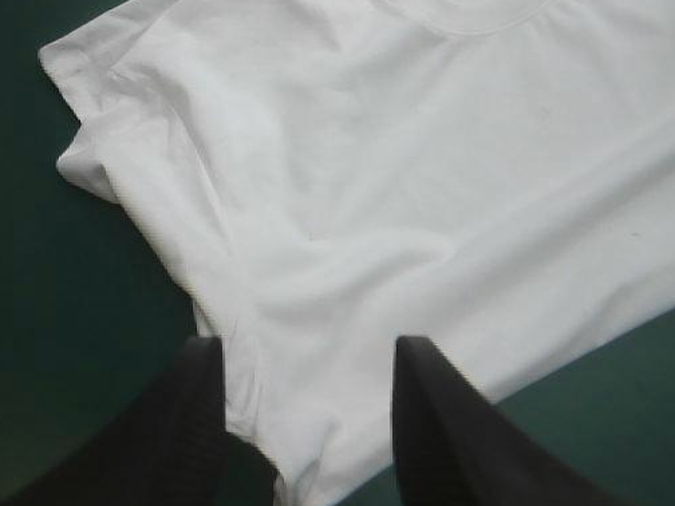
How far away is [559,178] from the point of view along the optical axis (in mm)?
399

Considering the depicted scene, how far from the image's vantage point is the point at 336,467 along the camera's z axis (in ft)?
1.126

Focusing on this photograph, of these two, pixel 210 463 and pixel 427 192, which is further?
pixel 427 192

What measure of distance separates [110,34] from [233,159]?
11.4 centimetres

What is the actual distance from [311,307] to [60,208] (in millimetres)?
155

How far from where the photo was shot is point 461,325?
1.224 feet

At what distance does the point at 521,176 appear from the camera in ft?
1.305

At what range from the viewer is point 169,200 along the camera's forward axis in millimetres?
366

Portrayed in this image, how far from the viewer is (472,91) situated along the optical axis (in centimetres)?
40.7

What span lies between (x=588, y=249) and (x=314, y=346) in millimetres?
168

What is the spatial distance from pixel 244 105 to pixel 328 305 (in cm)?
13.3

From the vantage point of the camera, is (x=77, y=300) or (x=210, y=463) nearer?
(x=210, y=463)

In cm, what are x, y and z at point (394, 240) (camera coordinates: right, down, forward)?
(3.2, -0.7, 38.1)

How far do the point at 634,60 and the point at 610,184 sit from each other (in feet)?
0.279

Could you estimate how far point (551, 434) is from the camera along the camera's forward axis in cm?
37.0

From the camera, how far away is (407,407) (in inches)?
4.25

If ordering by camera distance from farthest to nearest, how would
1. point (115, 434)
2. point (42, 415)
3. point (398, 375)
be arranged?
1. point (42, 415)
2. point (398, 375)
3. point (115, 434)

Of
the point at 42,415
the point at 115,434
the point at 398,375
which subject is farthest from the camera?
the point at 42,415

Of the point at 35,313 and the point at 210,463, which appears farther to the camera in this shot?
the point at 35,313

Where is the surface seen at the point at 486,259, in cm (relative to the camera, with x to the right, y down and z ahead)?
(8.5, 0.3, 38.4)

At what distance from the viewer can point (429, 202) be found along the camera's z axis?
38.9cm

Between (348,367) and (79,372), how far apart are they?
14.5cm

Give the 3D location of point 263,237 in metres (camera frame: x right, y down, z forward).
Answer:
(-0.043, -0.009, 0.379)
